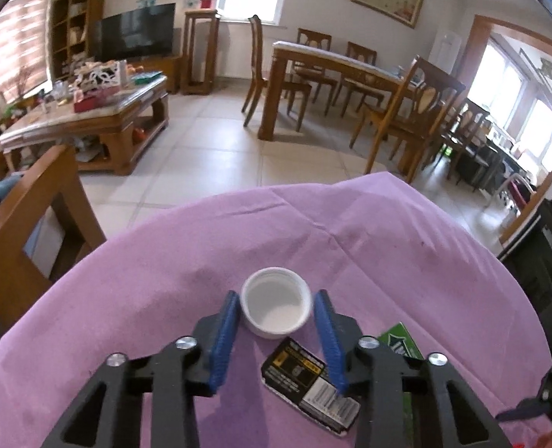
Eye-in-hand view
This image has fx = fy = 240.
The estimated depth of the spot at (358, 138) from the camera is 2182 mm.
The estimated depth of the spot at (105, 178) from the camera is 1247 mm.
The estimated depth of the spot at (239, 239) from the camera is 164 mm.
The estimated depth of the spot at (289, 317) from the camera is 123 mm.
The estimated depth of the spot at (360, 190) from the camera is 240 mm.
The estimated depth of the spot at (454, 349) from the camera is 128 mm.
